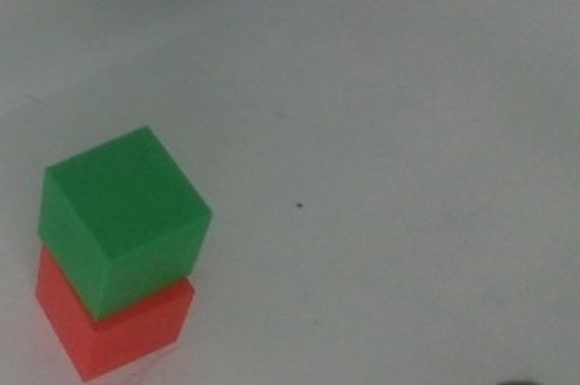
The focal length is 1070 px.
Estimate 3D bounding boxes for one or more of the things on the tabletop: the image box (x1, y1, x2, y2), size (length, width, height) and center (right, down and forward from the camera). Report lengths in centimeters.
red cube: [36, 247, 195, 383]; [7.0, 3.7, 4.9]; [-8.4, 6.1, 48.3] cm

